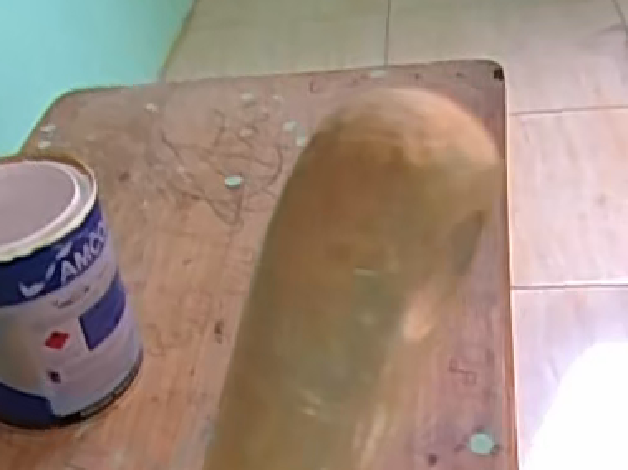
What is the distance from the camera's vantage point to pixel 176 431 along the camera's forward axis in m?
0.52

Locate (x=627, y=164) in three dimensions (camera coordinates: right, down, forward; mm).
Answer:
(422, -95, 1305)

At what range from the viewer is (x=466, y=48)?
5.574ft

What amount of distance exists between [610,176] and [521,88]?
268 mm

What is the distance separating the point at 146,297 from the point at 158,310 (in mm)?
17

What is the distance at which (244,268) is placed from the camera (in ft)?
2.10

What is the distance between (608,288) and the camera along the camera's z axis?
1.11 metres

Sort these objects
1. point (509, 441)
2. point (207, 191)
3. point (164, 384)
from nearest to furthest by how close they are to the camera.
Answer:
1. point (509, 441)
2. point (164, 384)
3. point (207, 191)

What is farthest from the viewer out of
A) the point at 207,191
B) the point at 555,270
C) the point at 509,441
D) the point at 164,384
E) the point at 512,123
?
the point at 512,123

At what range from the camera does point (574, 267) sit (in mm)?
1121

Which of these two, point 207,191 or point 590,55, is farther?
point 590,55

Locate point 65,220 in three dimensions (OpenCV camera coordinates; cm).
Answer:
(-12.6, -0.7, 47.7)

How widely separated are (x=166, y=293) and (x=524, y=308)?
58.0cm

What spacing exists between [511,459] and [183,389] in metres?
0.19

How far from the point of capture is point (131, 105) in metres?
0.84

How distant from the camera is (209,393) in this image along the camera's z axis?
54.6cm

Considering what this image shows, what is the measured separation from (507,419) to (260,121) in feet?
1.29

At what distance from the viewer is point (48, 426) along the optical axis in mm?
535

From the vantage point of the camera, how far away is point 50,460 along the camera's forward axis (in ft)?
1.69

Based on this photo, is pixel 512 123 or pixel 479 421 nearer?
pixel 479 421

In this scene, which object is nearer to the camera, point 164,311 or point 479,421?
point 479,421

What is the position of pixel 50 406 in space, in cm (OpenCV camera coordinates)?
(-14.5, 9.5, 52.1)

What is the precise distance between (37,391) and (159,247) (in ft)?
0.58
